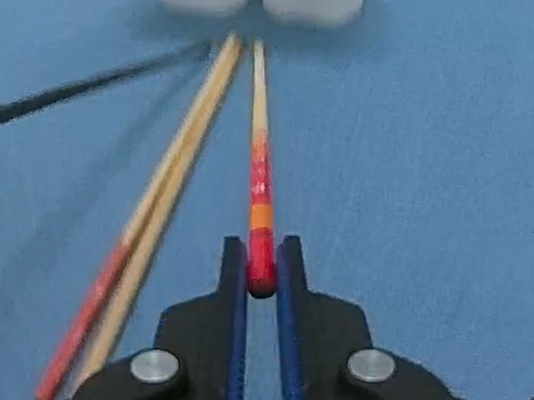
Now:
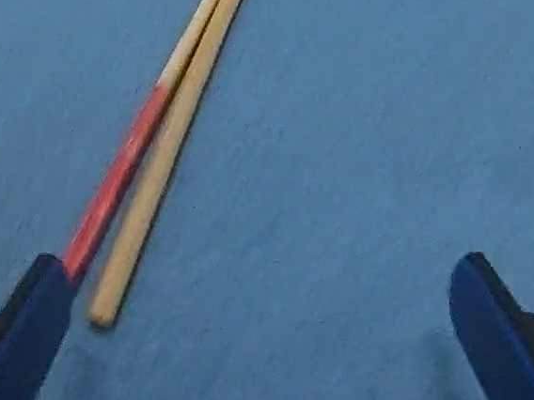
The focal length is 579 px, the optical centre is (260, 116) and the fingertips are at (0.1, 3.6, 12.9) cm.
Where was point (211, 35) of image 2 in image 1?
[166, 196]
